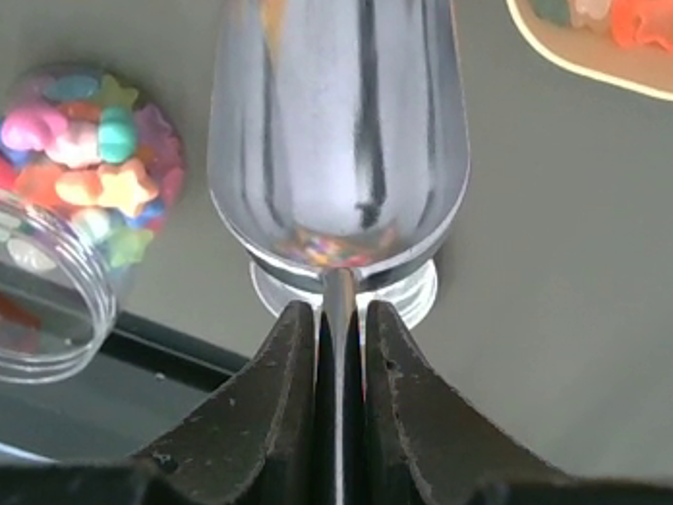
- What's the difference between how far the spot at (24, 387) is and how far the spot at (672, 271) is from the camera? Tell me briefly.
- Close to 4.6 inches.
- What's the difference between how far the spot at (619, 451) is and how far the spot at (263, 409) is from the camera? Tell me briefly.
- Close to 13.4 inches.
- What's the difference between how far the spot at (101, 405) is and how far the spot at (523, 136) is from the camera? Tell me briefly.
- Close to 6.1 inches.
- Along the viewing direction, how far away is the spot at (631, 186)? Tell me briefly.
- 12.4 inches.
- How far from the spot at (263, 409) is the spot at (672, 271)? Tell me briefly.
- I get 11.7 inches.
